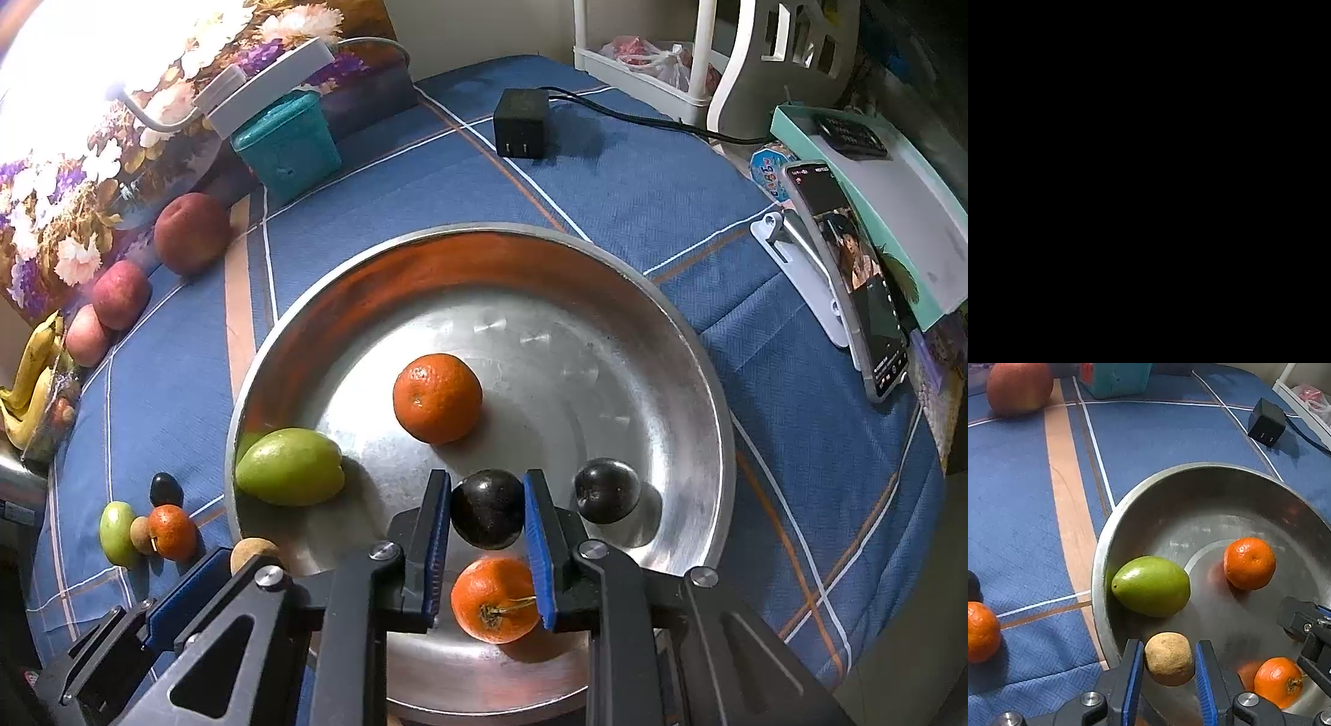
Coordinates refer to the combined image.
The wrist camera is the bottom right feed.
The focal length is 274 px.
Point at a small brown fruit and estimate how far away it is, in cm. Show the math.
Pixel: (1169, 658)
Endpoints: (1165, 632), (1173, 687)
Span in pixels = √((1173 − 1165)² + (687 − 632)²) = 56 px
Real span ≈ 2.5 cm
Depth = focal length × real span / span in pixels = 274 × 2.5 / 56 = 12.2 cm
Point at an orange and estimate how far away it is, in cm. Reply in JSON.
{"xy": [972, 631], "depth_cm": 12.2}
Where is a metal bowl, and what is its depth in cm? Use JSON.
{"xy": [1317, 511], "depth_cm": 23.0}
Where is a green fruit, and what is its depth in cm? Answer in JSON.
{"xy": [1151, 586], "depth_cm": 15.2}
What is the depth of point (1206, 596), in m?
0.200
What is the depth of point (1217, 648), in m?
0.186
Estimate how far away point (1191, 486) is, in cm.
21.3
